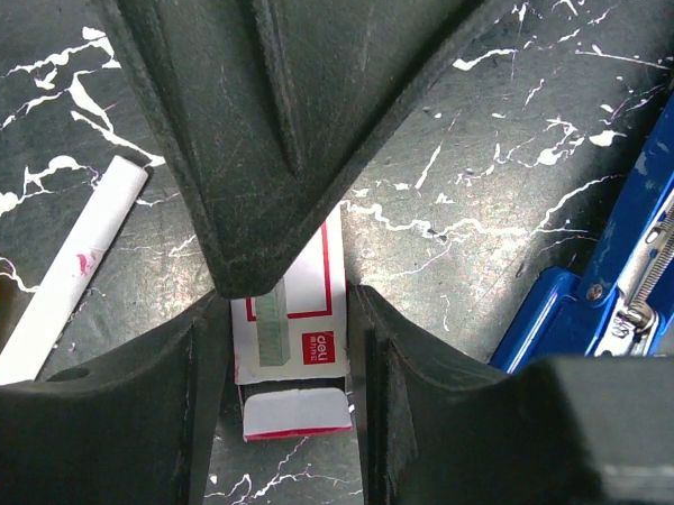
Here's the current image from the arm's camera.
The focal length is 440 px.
### In this picture, how far from the camera is the blue stapler, in mm? Leave out the unit.
133

### Exercise: find the lateral displacement from the fingertips to the blue stapler. Report lengths in mm.
99 right

